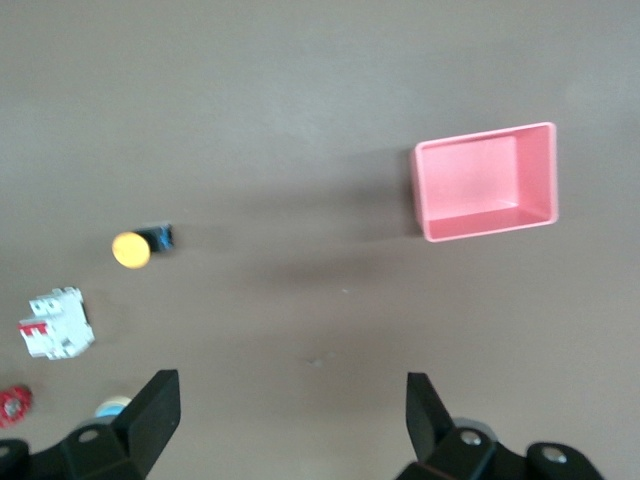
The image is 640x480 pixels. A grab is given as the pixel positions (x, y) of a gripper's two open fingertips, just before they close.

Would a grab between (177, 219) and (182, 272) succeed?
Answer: No

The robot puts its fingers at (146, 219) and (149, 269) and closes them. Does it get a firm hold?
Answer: Yes

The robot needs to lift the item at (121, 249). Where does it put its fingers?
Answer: [[129, 221], [157, 266]]

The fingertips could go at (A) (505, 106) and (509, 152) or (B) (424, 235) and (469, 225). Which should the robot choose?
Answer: A

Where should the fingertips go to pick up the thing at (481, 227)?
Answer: [[490, 203], [513, 240]]

